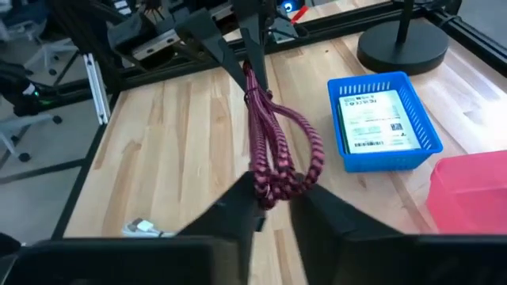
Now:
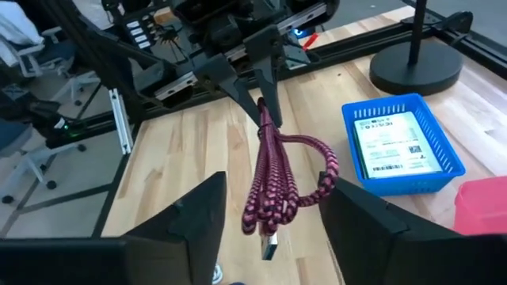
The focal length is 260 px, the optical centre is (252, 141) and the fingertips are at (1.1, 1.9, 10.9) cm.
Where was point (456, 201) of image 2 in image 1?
[432, 177]
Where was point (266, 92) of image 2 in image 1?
[252, 53]
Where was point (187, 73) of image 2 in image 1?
[168, 30]
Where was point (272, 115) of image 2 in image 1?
[258, 79]
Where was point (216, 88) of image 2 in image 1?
[199, 48]
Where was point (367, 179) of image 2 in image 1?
[348, 154]
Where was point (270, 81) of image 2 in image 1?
[257, 42]
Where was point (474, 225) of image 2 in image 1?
[446, 200]
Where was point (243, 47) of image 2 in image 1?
[230, 4]
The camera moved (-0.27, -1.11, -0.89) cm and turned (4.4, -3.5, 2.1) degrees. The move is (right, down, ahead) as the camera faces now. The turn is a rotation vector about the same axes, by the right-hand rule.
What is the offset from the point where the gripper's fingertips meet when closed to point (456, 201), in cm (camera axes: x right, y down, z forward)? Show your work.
Same point in image 1: (432, 177)
Lens distortion: small
With the camera's turn undone = (432, 177) rotated by (-4.4, 3.5, -2.1) degrees = (461, 192)
Shift in y = 192 − 201 = -9 px, too small to triangulate
Estimated depth ≈ 26.4 cm
Right of the camera ≈ 21.1 cm
Down from the camera ≈ 6.2 cm
Offset = (right, down, depth) − fingertips = (21.1, 6.2, 26.4) − (1.1, 1.9, 10.9) = (20.0, 4.3, 15.5) cm
Is that point where the fingertips would close? no
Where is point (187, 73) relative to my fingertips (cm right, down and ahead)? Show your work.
Same point in image 1: (168, 30)
Lens distortion: small
With the camera's turn undone = (168, 30) rotated by (-4.4, 3.5, -2.1) degrees = (184, 57)
Shift in y = 57 − 73 = -16 px
Pixels from centre = 57 − 141 = -84 px
Depth = (focal length × move down − pixels from centre × move ahead) ÷ shift = (260 × (-1.11) − (-84) × (-0.89)) ÷ (-16) = (-288.6 − 74.76) ÷ (-16) = -363.36 ÷ (-16) = 22.7 cm
Right of the camera = (x − centre x) × depth ÷ focal length = (187 − 252) × 22.7 ÷ 260 = -5.7 cm
Down from the camera = (y − centre y) × depth ÷ focal length = (73 − 141) × 22.7 ÷ 260 = -5.9 cm
Offset = (right, down, depth) − fingertips = (-5.7, -5.9, 22.7) − (1.1, 1.9, 10.9) = (-6.8, -7.8, 11.8) cm
Is that point where the fingertips would close? no
